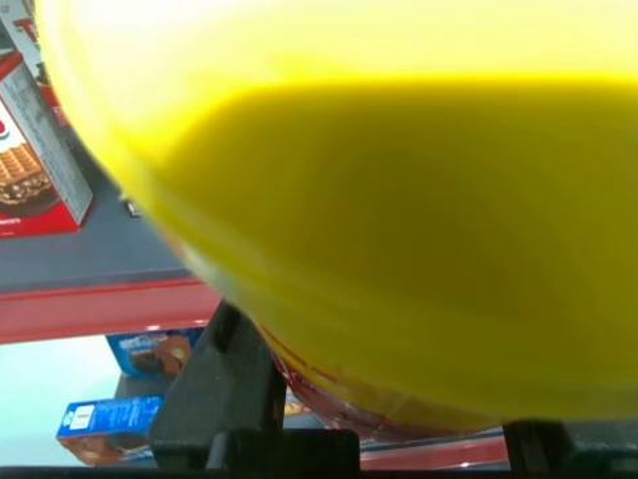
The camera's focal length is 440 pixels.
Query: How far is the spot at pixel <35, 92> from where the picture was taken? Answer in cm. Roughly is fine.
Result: 32 centimeters
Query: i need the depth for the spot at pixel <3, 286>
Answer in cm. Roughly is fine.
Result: 34 centimeters
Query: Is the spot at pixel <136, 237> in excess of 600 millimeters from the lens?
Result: no
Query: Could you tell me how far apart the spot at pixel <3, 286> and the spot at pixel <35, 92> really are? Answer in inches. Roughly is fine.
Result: 6 inches
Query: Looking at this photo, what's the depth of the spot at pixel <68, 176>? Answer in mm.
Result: 366 millimeters
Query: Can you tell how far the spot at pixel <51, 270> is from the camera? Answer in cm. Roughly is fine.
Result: 35 centimeters
